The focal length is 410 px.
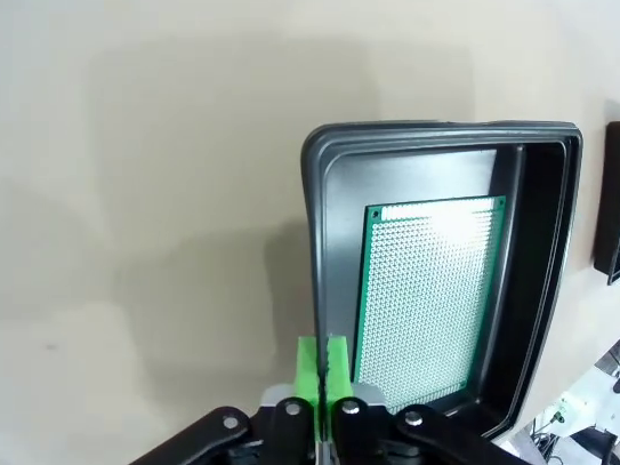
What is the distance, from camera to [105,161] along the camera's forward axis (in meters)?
0.151

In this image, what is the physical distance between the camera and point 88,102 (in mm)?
141

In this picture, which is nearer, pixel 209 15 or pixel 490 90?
pixel 209 15

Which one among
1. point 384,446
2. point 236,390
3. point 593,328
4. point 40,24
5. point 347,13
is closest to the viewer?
point 384,446

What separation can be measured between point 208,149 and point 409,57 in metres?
0.121

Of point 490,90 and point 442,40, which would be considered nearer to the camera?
point 442,40

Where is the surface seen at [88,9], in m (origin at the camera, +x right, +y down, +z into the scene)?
(-0.089, -0.088, 0.130)

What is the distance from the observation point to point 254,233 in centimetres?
19.1

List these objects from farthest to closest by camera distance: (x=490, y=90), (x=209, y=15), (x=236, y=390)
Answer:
1. (x=490, y=90)
2. (x=236, y=390)
3. (x=209, y=15)

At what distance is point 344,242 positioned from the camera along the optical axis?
0.503 feet

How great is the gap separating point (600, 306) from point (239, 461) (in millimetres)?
546

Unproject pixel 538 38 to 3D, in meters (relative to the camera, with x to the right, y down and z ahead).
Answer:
(0.177, -0.153, 0.262)

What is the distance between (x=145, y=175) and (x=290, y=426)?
114 millimetres

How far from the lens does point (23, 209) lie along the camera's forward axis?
0.138m

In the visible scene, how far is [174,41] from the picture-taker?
0.496ft

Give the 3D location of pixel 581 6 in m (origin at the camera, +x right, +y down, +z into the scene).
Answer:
(0.257, -0.217, 0.288)

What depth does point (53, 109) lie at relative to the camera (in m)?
0.135

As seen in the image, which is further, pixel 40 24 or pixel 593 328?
pixel 593 328

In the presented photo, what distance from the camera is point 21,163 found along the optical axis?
133 mm

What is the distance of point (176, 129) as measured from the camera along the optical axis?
162 mm

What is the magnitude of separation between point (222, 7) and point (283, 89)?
4.7 cm

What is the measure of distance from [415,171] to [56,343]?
0.170 metres
